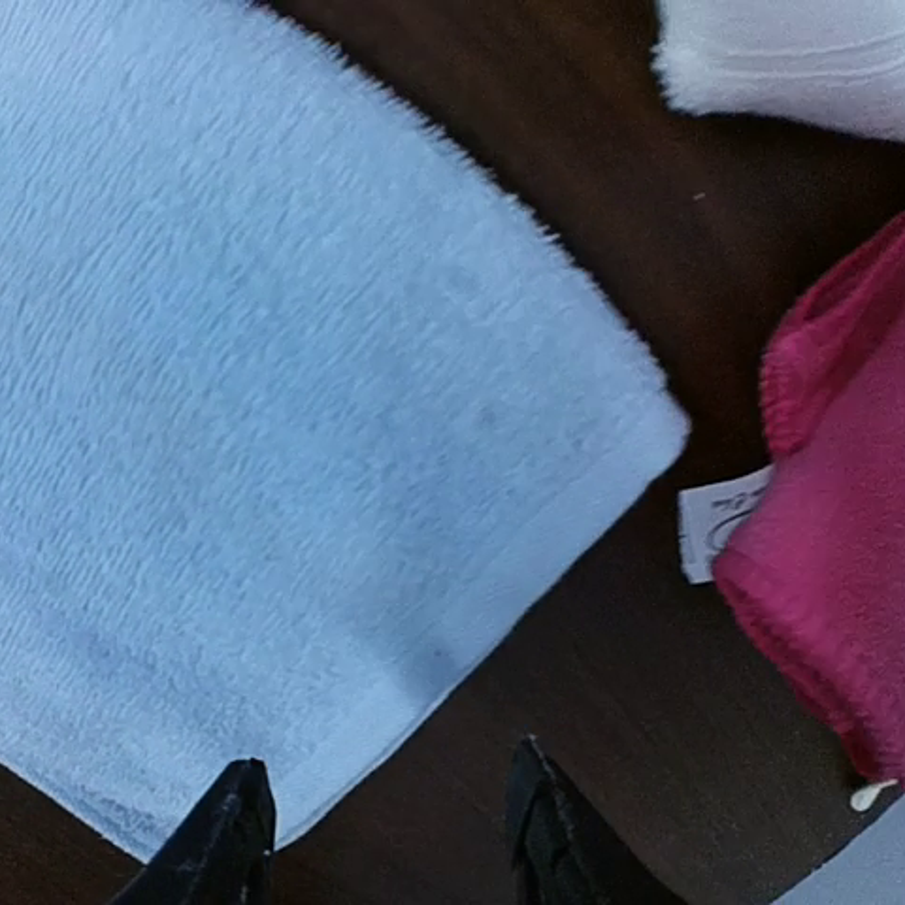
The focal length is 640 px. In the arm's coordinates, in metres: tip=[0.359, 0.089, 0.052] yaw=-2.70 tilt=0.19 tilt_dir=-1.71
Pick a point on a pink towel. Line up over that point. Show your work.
Pink towel: pixel (849, 574)
Where the gripper would land: (370, 647)
Gap right in the picture ~ 0.070 m
Gap up in the picture ~ 0.036 m
Picture right, in the arm's axes = (cos(yaw), sin(yaw)) = (cos(-2.70), sin(-2.70)) = (-0.904, -0.427)
Picture up, in the arm's axes = (-sin(yaw), cos(yaw)) = (0.427, -0.904)
Move = gap right * picture right + gap up * picture up = 0.070 * (-0.904, -0.427) + 0.036 * (0.427, -0.904) = (-0.048, -0.062) m
Target = tip + move = (0.359, 0.089) + (-0.048, -0.062) = (0.311, 0.027) m
Distance to move = sqrt((-0.048)**2 + (-0.062)**2) = 0.078 m
Lined up before the move (within 0.02 m)? 0.078 >= 0.02, so no
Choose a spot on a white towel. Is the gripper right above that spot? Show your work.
White towel: pixel (866, 66)
Where the gripper would land: (370, 647)
Gap right in the picture ~ 0.083 m
Gap up in the picture ~ 0.118 m
Picture right, in the arm's axes = (cos(yaw), sin(yaw)) = (cos(-2.70), sin(-2.70)) = (-0.904, -0.427)
Picture up, in the arm's axes = (-sin(yaw), cos(yaw)) = (0.427, -0.904)
Move = gap right * picture right + gap up * picture up = 0.083 * (-0.904, -0.427) + 0.118 * (0.427, -0.904) = (-0.025, -0.142) m
Target = tip + move = (0.359, 0.089) + (-0.025, -0.142) = (0.334, -0.053) m
Distance to move = sqrt((-0.025)**2 + (-0.142)**2) = 0.144 m
Lined up (within 0.02 m)? 0.144 >= 0.02, so no
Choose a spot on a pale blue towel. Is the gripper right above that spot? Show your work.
Pale blue towel: pixel (198, 415)
Where the gripper would land: (370, 647)
Gap right in the picture ~ -0.032 m
Gap up in the picture ~ 0.053 m
Picture right, in the arm's axes = (cos(yaw), sin(yaw)) = (cos(-2.70), sin(-2.70)) = (-0.904, -0.427)
Picture up, in the arm's axes = (-sin(yaw), cos(yaw)) = (0.427, -0.904)
Move = gap right * picture right + gap up * picture up = -0.032 * (-0.904, -0.427) + 0.053 * (0.427, -0.904) = (0.052, -0.034) m
Target = tip + move = (0.359, 0.089) + (0.052, -0.034) = (0.411, 0.055) m
Distance to move = sqrt(0.052**2 + (-0.034)**2) = 0.062 m
Lined up (within 0.02 m)? 0.062 >= 0.02, so no
